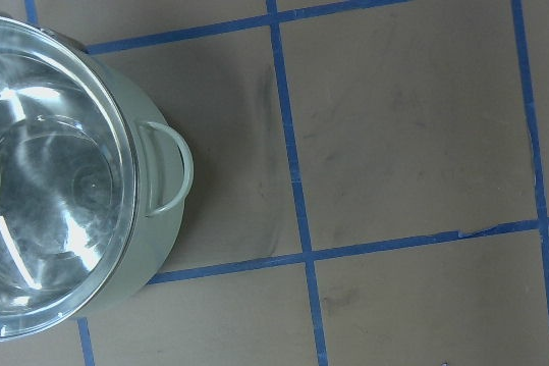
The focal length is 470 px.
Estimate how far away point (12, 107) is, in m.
0.42
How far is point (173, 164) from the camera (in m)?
0.39
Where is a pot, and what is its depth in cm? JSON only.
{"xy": [86, 172], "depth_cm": 42.9}
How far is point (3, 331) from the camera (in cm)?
36.1
